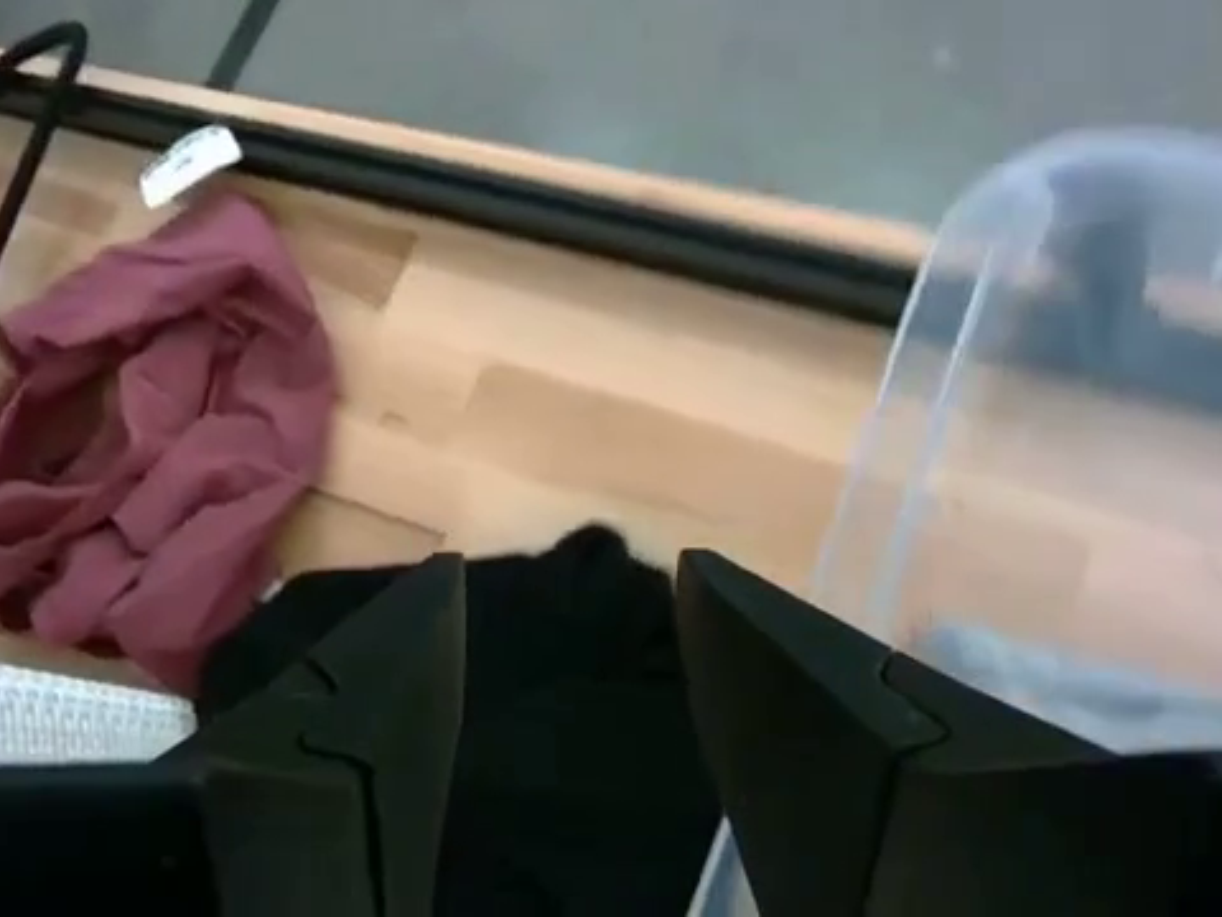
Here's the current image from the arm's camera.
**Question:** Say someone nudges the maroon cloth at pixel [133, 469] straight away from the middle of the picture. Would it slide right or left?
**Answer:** left

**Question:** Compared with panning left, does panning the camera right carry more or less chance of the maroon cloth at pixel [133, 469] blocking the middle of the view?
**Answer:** less

